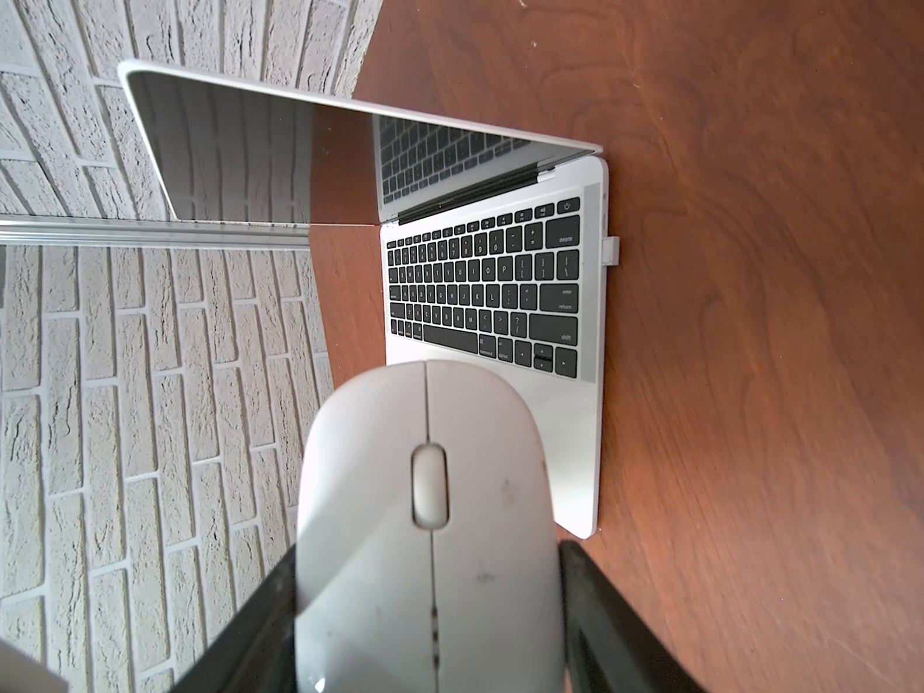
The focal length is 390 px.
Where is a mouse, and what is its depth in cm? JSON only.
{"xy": [428, 586], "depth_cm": 7.6}
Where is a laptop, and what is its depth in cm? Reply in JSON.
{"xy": [486, 202], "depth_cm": 30.7}
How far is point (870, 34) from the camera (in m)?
0.134
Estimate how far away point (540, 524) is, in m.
0.082
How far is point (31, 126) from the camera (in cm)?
53.2
